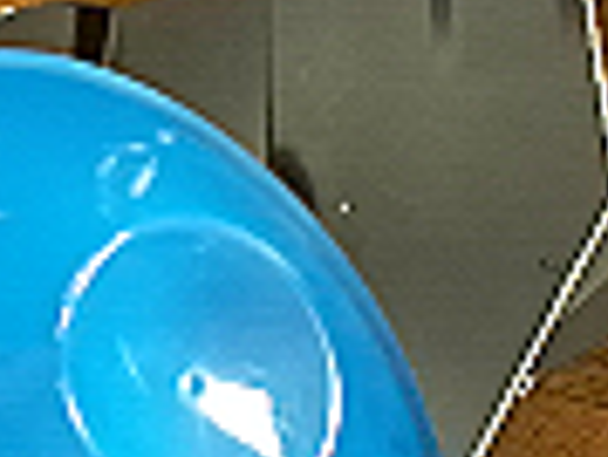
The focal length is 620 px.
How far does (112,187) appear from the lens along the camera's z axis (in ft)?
0.55

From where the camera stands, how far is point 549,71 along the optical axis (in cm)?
41.1

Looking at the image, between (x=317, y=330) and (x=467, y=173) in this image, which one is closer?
(x=317, y=330)

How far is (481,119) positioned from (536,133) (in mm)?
37

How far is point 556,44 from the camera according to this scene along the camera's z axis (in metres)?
0.41

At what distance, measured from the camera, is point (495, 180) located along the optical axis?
1.344 feet

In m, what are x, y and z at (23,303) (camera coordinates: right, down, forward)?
(-0.085, 0.023, 0.188)

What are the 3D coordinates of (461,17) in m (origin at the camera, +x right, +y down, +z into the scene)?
(0.112, -0.151, 0.439)

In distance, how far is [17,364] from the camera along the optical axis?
7.51 inches

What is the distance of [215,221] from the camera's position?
0.17 meters

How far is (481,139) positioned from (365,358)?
32.9 cm

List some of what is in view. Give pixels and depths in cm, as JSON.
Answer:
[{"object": "blue bowl", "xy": [58, 323], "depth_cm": 19.4}]

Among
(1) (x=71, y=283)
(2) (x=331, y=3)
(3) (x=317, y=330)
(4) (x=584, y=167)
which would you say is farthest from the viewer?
(2) (x=331, y=3)

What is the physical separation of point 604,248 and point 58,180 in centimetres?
32.6

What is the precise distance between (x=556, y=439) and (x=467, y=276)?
358 millimetres

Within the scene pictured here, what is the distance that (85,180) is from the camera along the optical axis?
166mm

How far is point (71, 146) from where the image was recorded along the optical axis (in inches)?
6.09

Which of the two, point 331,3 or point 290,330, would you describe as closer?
point 290,330
